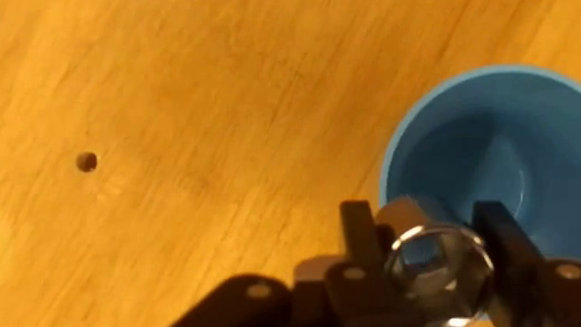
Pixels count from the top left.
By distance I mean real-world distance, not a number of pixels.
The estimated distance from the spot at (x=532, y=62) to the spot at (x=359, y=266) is 18.7 centimeters.
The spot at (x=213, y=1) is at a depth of 29.3 centimeters.
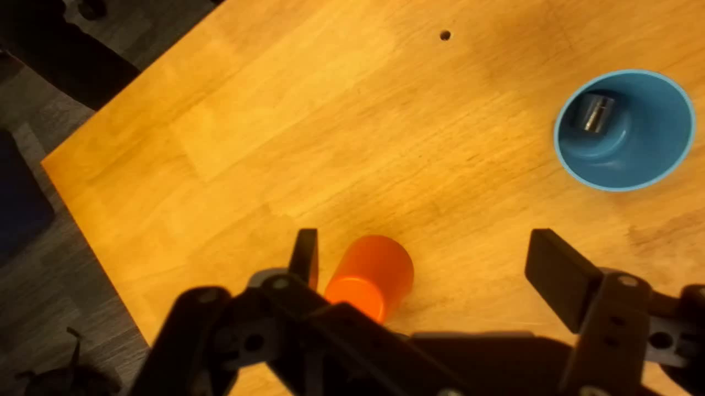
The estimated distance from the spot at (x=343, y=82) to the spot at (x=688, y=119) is 27.0 centimeters.
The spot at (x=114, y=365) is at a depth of 178.1 centimeters.
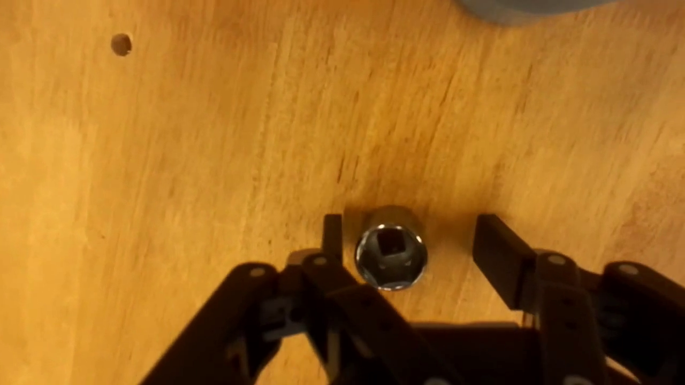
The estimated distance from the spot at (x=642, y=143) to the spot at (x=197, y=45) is 18.8 centimeters.
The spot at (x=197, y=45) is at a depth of 17.2 centimeters.
